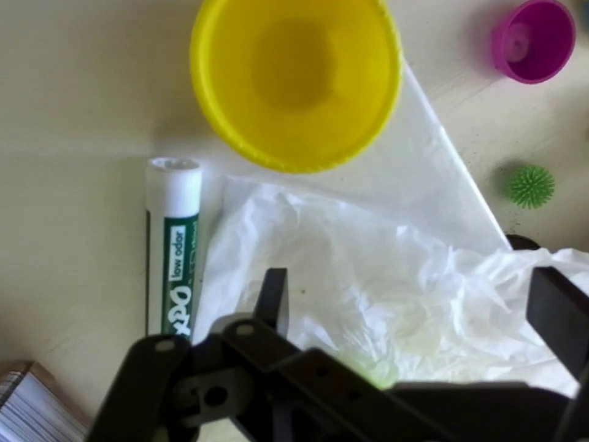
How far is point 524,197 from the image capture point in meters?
0.385

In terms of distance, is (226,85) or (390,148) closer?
(226,85)

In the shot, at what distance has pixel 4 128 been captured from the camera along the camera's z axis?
162mm

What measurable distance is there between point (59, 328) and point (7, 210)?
2.07 inches

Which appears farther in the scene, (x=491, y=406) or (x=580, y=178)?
(x=580, y=178)

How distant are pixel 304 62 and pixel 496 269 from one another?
0.382 feet

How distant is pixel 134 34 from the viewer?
5.98 inches

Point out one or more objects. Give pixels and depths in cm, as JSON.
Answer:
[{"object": "bench", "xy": [53, 110], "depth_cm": 16.0}, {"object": "crumpled paper towel", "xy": [354, 257], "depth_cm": 18.3}]

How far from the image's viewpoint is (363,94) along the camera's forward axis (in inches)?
5.59

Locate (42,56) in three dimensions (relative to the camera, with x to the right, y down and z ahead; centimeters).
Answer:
(-8.2, -5.3, 15.3)

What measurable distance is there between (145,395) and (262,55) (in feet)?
0.357

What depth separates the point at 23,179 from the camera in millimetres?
169

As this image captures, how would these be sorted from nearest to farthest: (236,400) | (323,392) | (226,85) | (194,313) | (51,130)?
(323,392) < (236,400) < (226,85) < (51,130) < (194,313)

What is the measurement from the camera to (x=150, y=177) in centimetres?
15.7

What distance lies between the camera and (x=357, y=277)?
7.35 inches

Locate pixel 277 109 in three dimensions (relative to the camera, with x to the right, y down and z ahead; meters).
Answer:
(-0.006, -0.038, 0.156)

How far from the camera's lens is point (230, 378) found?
4.49 inches

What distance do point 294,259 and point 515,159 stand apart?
300 millimetres
